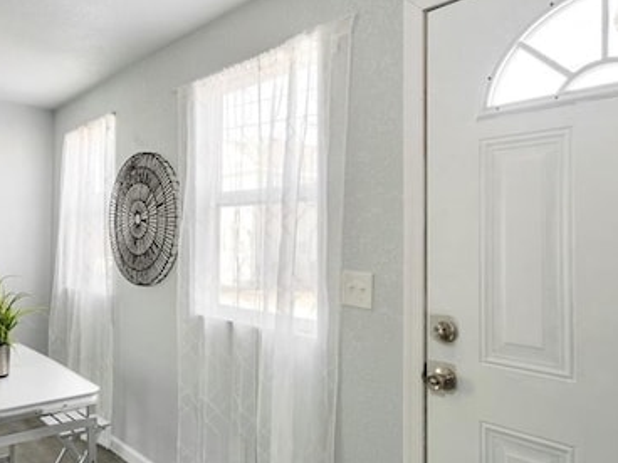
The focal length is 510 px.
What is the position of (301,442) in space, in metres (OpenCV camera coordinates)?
(-0.04, 0.80, 1.95)

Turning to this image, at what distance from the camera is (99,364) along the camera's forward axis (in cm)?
318

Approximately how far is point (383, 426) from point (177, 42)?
7.05 ft

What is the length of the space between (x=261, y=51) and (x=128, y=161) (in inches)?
48.6

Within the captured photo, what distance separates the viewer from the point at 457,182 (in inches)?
64.5

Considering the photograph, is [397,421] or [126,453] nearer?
[397,421]

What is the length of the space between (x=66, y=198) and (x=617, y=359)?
137 inches

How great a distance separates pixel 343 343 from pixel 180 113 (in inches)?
58.7

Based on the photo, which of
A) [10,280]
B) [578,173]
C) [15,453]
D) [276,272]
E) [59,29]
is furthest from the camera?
[10,280]

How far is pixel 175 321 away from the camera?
8.77ft

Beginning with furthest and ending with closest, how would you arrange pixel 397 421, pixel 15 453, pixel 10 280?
pixel 10 280 → pixel 15 453 → pixel 397 421

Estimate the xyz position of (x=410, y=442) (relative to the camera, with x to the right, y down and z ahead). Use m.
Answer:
(0.31, 0.68, 1.71)

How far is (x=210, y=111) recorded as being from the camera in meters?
2.46

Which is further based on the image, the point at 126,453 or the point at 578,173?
the point at 126,453

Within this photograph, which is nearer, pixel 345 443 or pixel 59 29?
pixel 345 443

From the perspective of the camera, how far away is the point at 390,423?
1768 mm

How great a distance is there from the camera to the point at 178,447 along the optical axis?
252 centimetres

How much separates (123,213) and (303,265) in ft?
5.09

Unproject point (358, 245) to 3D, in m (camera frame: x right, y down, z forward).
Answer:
(0.16, 0.05, 1.87)

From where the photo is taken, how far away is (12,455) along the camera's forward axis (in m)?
2.77

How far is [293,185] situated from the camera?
201 cm

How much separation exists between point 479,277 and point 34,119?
378cm

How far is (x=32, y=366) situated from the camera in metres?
2.38
